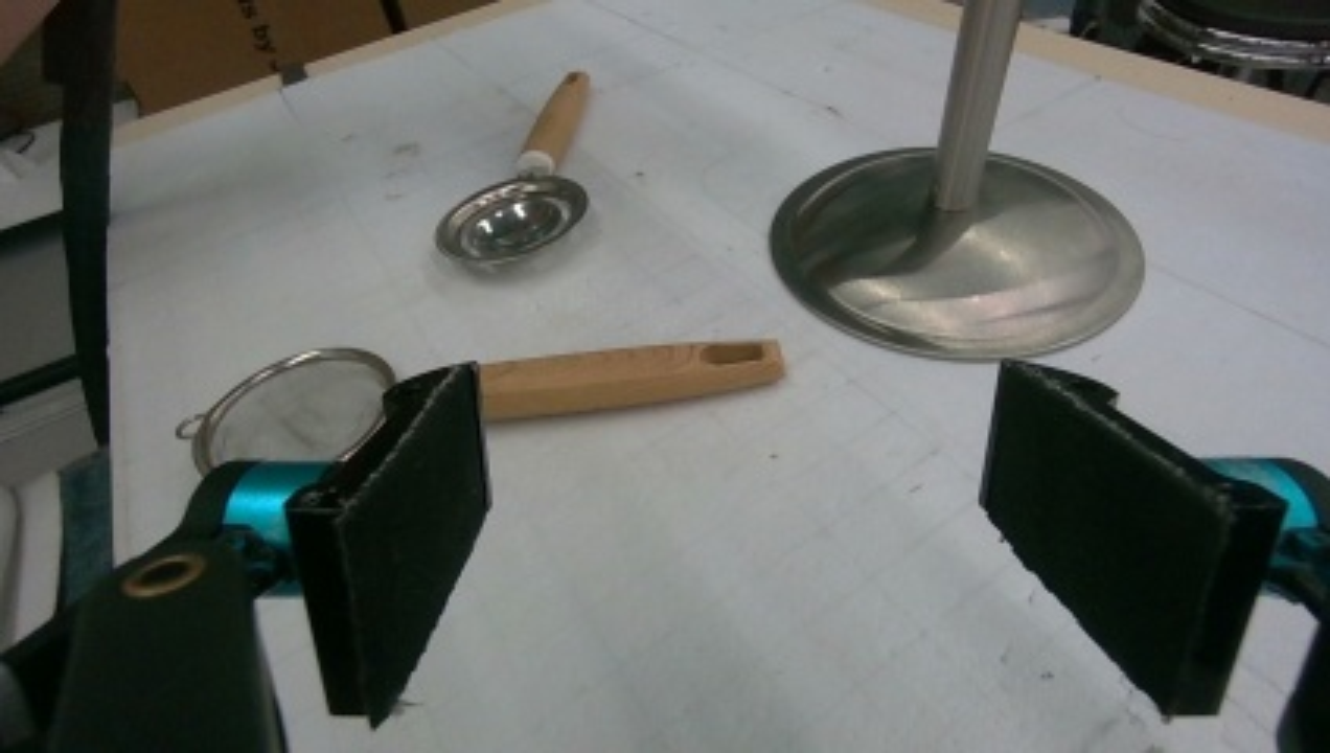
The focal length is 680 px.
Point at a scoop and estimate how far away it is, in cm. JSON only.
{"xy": [519, 214], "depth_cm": 32.4}
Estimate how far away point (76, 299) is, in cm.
38.9
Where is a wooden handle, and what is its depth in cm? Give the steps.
Position in the image: (603, 381)
Edges: (629, 351), (635, 404)
Size in pixels = √((635 - 629)² + (404 - 351)²) = 53 px
Actual size ≈ 1.8 cm
Distance from the camera = focal length · actual size / size in pixels = 680 · 1.8 / 53 = 23.1 cm
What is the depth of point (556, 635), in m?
0.188
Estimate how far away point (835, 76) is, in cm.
41.4
